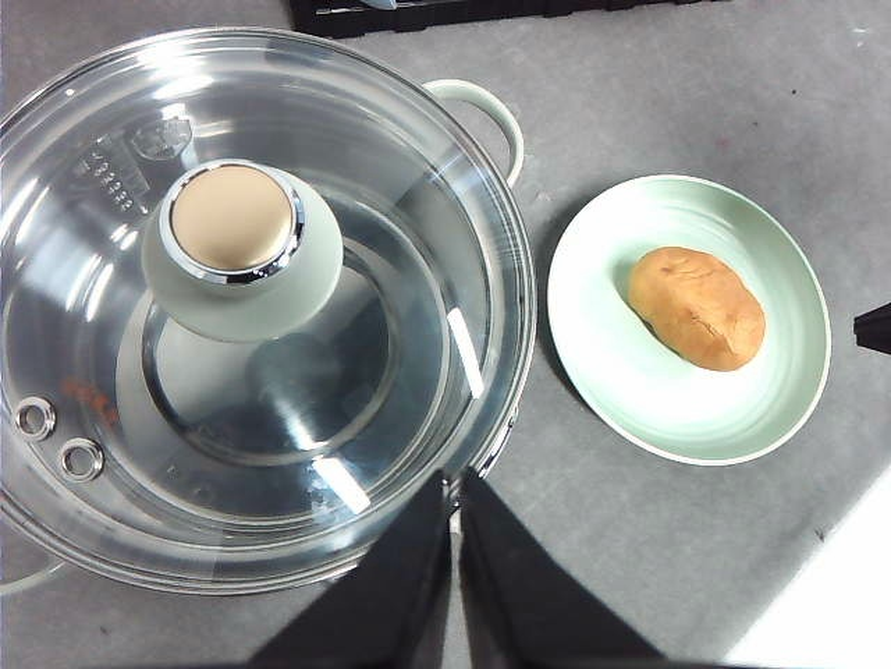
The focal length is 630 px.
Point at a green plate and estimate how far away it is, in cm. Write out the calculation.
Pixel: (691, 414)
Opposite edges: (580, 211), (797, 428)
Size in the image = sqrt((797 - 580)**2 + (428 - 211)**2) = 307 px
True size ~ 20.6 cm
Distance from the camera = focal length * true size / size in the image = 630 * 20.6 / 307 = 42.3 cm
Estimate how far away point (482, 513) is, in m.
0.11
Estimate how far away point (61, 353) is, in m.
0.30
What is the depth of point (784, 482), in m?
0.43
